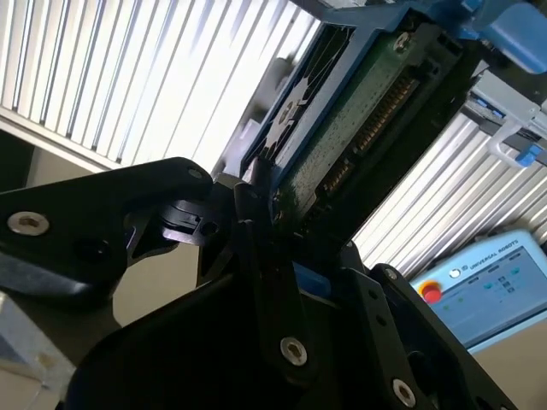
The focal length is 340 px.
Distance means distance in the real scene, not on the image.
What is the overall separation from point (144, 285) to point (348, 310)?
5.894ft

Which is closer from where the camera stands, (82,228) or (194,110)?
(82,228)

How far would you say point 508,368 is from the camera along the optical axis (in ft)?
6.019

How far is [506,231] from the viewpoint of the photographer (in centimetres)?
53.3

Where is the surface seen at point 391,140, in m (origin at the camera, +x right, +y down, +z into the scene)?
(0.034, -0.019, 0.096)

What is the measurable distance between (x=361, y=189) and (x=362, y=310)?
36mm

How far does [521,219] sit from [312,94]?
1.834ft

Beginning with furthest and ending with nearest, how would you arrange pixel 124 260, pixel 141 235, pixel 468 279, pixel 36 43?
pixel 468 279 > pixel 36 43 > pixel 141 235 > pixel 124 260

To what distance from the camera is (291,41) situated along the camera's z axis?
433 millimetres

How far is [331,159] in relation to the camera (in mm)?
105

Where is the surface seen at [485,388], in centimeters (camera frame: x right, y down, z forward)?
(5.1, 4.4, 8.2)

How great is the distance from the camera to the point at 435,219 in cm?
54.9

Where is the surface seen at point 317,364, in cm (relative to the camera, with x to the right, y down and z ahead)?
(0.8, 3.0, 6.5)

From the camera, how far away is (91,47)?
0.449m

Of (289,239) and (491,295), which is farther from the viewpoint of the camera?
(491,295)

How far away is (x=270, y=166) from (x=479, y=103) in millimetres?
294

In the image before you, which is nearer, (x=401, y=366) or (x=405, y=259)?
(x=401, y=366)

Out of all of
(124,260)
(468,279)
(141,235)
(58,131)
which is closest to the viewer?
(124,260)

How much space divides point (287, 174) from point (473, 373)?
0.083m

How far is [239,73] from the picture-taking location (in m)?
0.456

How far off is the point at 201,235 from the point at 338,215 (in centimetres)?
4.3

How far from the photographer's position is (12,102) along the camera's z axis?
0.492 m

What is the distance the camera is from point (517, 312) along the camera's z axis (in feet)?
1.969
